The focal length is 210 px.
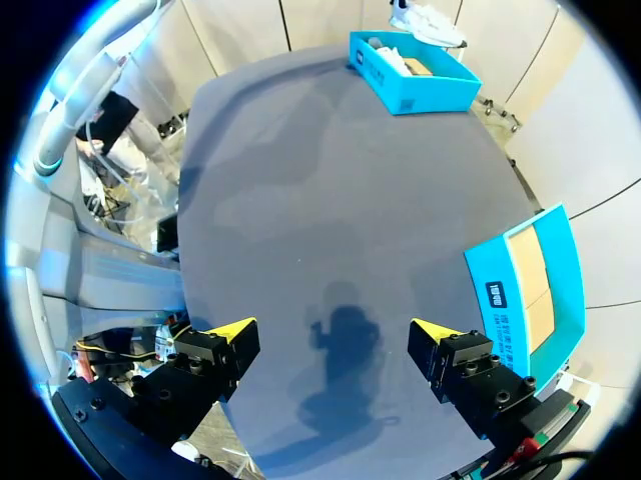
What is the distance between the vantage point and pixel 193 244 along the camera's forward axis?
1.420 ft

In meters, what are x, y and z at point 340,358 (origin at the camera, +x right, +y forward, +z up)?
(0.011, 0.370, -0.220)

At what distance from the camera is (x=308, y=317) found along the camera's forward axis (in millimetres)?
390

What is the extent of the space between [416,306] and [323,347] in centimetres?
20.0

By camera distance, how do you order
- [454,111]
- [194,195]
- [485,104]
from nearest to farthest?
[194,195] → [454,111] → [485,104]

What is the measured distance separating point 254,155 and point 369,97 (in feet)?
1.236

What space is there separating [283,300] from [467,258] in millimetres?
397

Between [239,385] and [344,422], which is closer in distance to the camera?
[344,422]

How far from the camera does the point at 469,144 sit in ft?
1.538

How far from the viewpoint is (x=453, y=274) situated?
15.58 inches

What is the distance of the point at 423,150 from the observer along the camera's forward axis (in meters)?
0.464

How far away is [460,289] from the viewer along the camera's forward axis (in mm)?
388

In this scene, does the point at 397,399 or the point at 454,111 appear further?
the point at 454,111

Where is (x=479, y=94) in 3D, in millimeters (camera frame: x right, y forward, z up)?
(1559, 1414, 1634)

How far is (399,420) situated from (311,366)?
0.239 meters

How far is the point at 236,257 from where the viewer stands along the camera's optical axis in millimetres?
421

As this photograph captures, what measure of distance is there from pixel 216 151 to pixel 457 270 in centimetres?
68.8

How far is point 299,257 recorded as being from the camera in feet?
1.365

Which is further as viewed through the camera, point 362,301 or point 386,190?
point 386,190

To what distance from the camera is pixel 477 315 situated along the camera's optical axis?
37.3 centimetres

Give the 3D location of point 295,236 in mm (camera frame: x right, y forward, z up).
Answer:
(-79, 426, 19)

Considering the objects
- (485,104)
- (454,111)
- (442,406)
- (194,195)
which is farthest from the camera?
(485,104)

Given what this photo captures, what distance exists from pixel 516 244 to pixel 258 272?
0.631m
